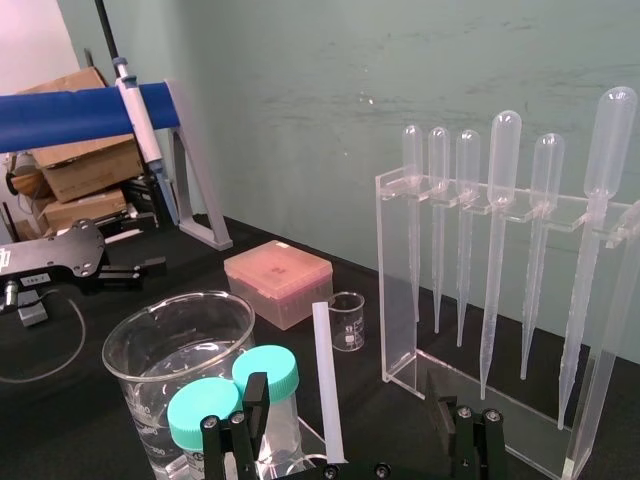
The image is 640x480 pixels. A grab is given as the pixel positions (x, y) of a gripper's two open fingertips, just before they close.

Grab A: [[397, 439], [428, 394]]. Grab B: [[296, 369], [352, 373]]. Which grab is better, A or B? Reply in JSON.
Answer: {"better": "B", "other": "misses"}

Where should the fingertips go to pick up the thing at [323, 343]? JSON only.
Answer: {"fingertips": [[295, 377], [358, 370]]}

